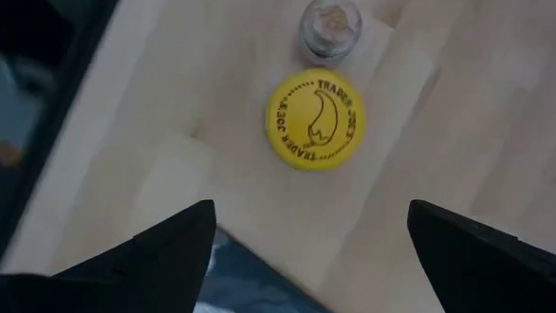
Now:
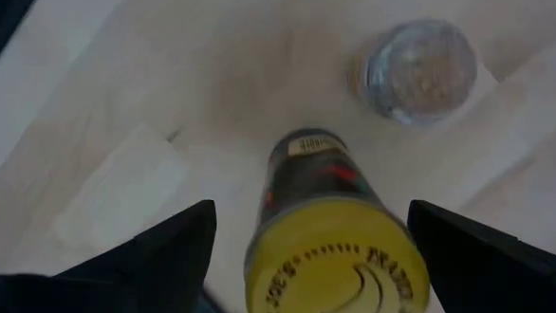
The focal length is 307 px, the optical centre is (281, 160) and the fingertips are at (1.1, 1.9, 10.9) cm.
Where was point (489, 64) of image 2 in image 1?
[381, 17]
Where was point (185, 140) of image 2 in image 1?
[203, 132]
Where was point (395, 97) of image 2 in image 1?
[319, 38]
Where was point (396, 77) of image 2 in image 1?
[314, 24]
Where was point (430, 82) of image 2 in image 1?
[335, 22]
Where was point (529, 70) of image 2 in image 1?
[408, 14]
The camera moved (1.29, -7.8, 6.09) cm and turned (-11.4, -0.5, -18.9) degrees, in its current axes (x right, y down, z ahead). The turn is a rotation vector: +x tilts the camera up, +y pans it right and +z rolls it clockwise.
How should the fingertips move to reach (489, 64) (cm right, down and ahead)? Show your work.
Same point in image 1: (381, 17)
Lens distortion: small
Without the rotation = (381, 17) rotated by (11.4, 0.5, 18.9) degrees = (452, -18)
Disparity in y = -18 − 64 = -82 px
Pixels from centre = -18 − 160 = -178 px
Depth = (focal length × move down − pixels from centre × move ahead) ÷ disparity = (307 × (-7.8) − (-178) × 6.09) ÷ (-82) = (-2394.6 − (-1084.02)) ÷ (-82) = -1310.58 ÷ (-82) = 16.0 cm
Right of the camera = (x − centre x) × depth ÷ focal length = (489 − 281) × 16.0 ÷ 307 = 10.8 cm
Down from the camera = (y − centre y) × depth ÷ focal length = (64 − 160) × 16.0 ÷ 307 = -5.0 cm
Offset = (right, down, depth) − fingertips = (10.8, -5.0, 16.0) − (1.1, 1.9, 10.9) = (9.7, -6.9, 5.1) cm
Between the fingers? no
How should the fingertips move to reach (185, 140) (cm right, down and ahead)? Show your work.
Same point in image 1: (203, 132)
Lens distortion: small
Without the rotation = (203, 132) rotated by (11.4, 0.5, 18.9) degrees = (226, 45)
Disparity in y = 45 − 140 = -95 px
Pixels from centre = 45 − 160 = -115 px
Depth = (focal length × move down − pixels from centre × move ahead) ÷ disparity = (307 × (-7.8) − (-115) × 6.09) ÷ (-95) = (-2394.6 − (-700.35)) ÷ (-95) = -1694.25 ÷ (-95) = 17.8 cm
Right of the camera = (x − centre x) × depth ÷ focal length = (185 − 281) × 17.8 ÷ 307 = -5.6 cm
Down from the camera = (y − centre y) × depth ÷ focal length = (140 − 160) × 17.8 ÷ 307 = -1.2 cm
Offset = (right, down, depth) − fingertips = (-5.6, -1.2, 17.8) − (1.1, 1.9, 10.9) = (-6.7, -3.1, 6.9) cm
Between the fingers? no
